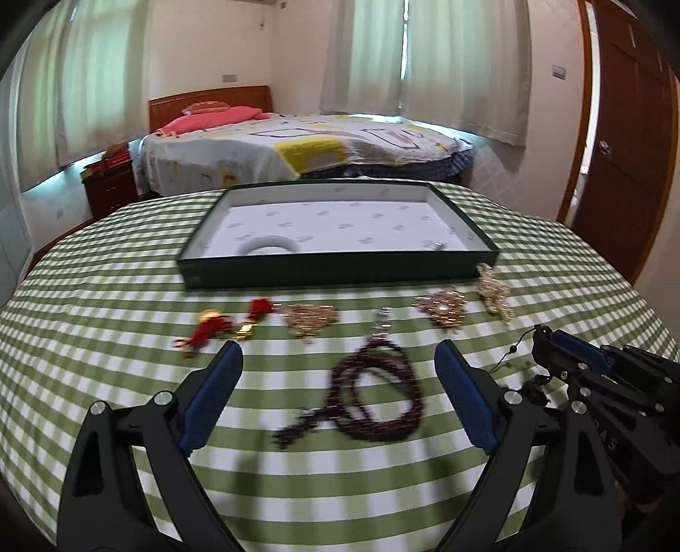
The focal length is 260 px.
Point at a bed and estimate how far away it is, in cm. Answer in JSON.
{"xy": [298, 148], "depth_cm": 58.2}
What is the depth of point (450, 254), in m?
0.24
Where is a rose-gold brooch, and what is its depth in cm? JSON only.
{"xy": [444, 305], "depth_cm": 20.8}
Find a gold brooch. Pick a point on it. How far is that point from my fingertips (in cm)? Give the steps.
Where the fingertips would meet: pixel (339, 342), depth: about 13.1 cm
Gold brooch: pixel (310, 318), depth: about 20.5 cm
Ahead = object depth - fingertip depth = 20.5 - 13.1 = 7.4 cm
Right of the fingertips: about -2.2 cm
Down from the fingertips: about 0.1 cm
Distance = sqrt(ahead^2 + right^2 + down^2) = sqrt(7.4^2 + (-2.2)^2 + 0.1^2) = 7.7 cm
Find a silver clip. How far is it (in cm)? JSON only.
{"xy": [383, 325], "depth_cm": 20.7}
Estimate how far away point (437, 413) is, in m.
0.14
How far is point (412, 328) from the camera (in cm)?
20.5
